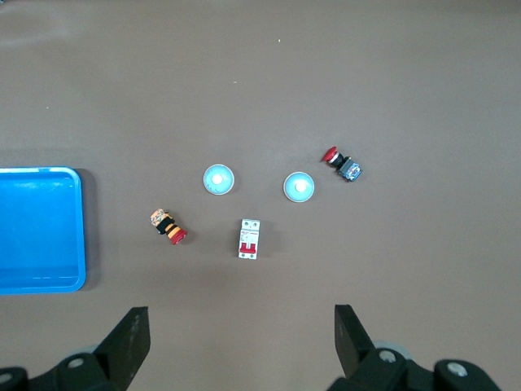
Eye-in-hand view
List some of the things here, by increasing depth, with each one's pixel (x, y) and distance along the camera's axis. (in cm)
1. white circuit breaker: [249, 232]; 62.0 cm
2. light blue round disc: [299, 186]; 63.3 cm
3. light blue round disc: [218, 179]; 63.6 cm
4. blue plastic tray: [42, 245]; 67.5 cm

